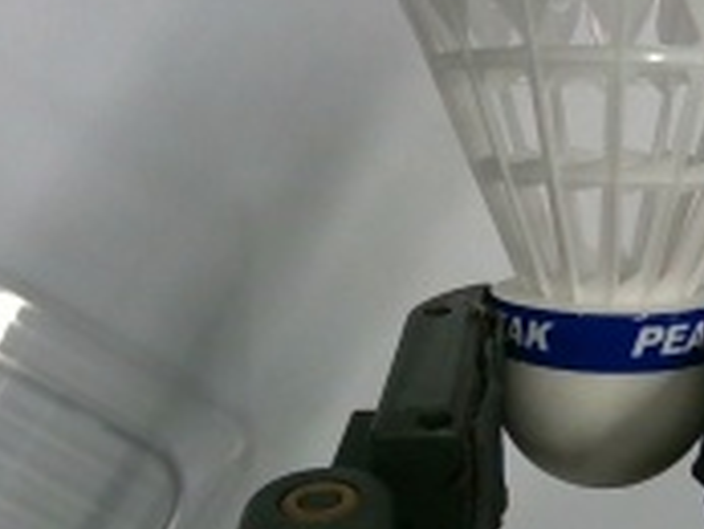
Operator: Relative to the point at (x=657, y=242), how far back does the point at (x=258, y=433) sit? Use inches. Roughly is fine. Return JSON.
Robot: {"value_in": 7}
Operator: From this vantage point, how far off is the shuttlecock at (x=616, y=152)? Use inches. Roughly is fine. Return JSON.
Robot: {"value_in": 3}
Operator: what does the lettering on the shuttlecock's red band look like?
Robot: the band is actually blue, with white capital letters on it.
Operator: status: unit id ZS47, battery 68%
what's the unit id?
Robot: ZS47
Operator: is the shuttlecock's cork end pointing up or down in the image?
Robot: pointing down
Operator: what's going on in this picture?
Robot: a gripper is holding a white shuttlecock by its base over a pale surface, with a clear plastic container off to the left.
